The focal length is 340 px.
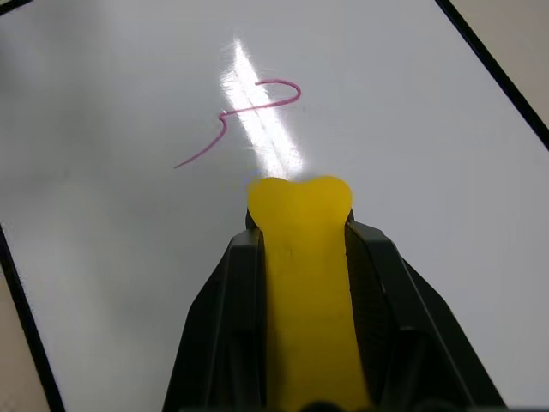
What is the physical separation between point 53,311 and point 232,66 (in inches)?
4.44

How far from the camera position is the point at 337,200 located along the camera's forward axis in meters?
0.10

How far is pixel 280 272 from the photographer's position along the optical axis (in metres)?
0.09

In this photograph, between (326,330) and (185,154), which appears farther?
(185,154)

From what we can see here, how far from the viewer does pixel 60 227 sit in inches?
4.77

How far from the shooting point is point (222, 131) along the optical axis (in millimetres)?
132

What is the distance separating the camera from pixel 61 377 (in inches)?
4.31

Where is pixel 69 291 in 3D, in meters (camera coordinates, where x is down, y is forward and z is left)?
(0.029, 0.115, 0.069)

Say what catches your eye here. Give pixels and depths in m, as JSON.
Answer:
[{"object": "yellow eraser", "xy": [305, 258], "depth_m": 0.090}]

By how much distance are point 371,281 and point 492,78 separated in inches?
4.66

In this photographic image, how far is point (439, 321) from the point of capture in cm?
6.3

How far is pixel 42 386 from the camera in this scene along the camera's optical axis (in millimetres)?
109

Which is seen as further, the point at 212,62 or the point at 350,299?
the point at 212,62

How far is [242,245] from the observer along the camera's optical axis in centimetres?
8.1

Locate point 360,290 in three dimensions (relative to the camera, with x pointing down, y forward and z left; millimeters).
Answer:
(19, 78, -21)

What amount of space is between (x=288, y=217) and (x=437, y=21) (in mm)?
116

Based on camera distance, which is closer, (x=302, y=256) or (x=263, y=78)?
(x=302, y=256)

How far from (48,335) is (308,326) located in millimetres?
91
